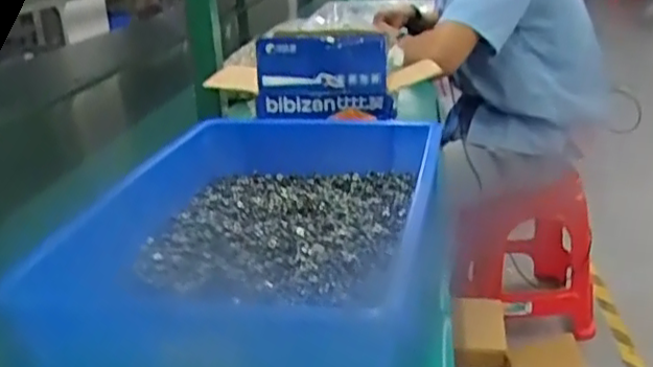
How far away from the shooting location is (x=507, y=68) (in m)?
1.538

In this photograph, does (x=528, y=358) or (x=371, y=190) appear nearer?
(x=371, y=190)

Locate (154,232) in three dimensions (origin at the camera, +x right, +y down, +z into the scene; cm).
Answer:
(-17.2, 4.9, 68.9)

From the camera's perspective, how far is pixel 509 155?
1.587 meters

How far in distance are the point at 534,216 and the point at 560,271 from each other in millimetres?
272

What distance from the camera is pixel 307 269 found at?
0.566m

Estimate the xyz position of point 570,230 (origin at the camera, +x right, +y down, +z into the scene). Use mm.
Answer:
(681, 131, 1923)

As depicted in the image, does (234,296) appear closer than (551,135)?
Yes

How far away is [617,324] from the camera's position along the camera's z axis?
1.791 meters

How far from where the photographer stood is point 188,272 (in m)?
0.589

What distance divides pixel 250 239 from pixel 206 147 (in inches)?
8.76

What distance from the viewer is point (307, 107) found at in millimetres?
862

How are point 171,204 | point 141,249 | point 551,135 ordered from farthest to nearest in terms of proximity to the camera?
point 551,135, point 171,204, point 141,249

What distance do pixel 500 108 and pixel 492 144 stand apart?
86mm

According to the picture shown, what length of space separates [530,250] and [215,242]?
1.551 metres

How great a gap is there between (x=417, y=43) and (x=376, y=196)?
737 millimetres

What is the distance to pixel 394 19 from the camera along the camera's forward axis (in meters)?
1.613

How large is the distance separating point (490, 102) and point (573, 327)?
66.4 cm

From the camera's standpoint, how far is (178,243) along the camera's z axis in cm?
64.5

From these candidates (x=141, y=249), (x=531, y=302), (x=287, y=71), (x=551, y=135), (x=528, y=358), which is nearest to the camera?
(x=141, y=249)

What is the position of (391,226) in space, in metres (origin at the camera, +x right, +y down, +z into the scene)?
(0.062, 0.041, 0.662)

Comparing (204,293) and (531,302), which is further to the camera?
(531,302)

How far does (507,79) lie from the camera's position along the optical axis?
154.2 cm
